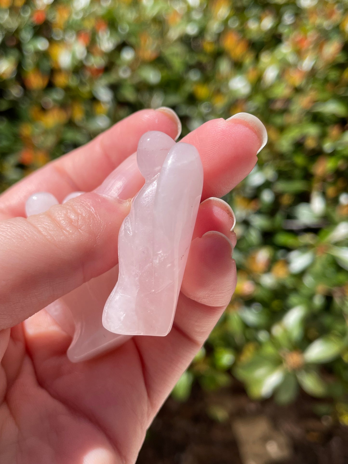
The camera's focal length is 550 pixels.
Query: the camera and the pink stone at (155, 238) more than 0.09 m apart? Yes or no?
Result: Yes
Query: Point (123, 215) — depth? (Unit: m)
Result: 0.136 m
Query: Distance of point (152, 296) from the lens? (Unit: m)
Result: 0.132 m
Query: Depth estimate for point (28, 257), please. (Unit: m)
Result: 0.122 m
